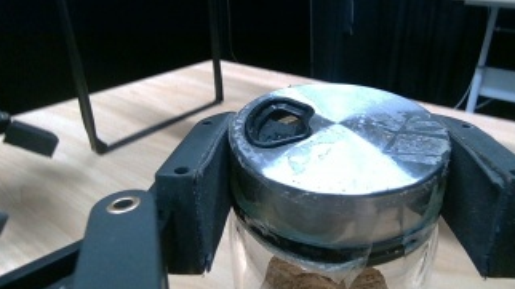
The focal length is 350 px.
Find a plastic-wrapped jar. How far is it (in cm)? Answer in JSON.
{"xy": [341, 149], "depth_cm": 7.8}
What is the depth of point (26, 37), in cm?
100.6
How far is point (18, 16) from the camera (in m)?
0.979
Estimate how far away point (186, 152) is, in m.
0.075
